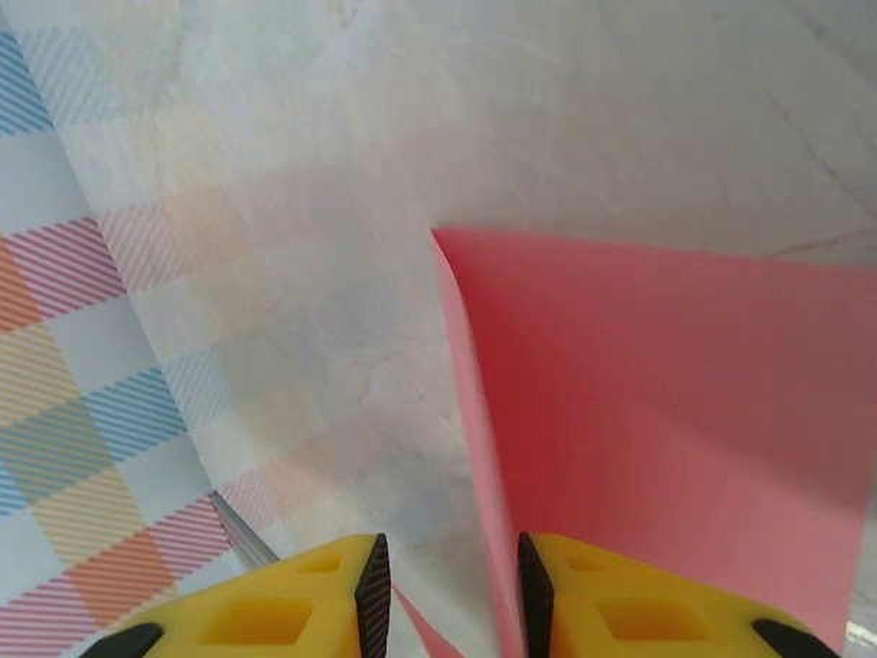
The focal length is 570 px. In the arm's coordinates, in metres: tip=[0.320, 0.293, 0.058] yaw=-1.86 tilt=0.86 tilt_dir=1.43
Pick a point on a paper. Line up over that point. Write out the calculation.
Paper: pixel (681, 406)
Spot straight below the gripper: (620, 434)
Error right in the picture: about 0.011 m
Error up in the picture: about 0.014 m
Picture right, in the arm's axes = (cos(yaw), sin(yaw)) = (cos(-1.86), sin(-1.86)) = (-0.285, -0.958)
Picture up, in the arm's axes = (-sin(yaw), cos(yaw)) = (0.958, -0.285)
Move = error right * picture right + error up * picture up = 0.011 * (-0.285, -0.958) + 0.014 * (0.958, -0.285) = (0.010, -0.015) m
Goal = tip + move = (0.320, 0.293) + (0.010, -0.015) = (0.330, 0.278) m
Length of the move = sqrt(0.010^2 + (-0.015)^2) = 0.018 m
Lined up before moving (within 0.02 m)? 0.018 < 0.02, so yes
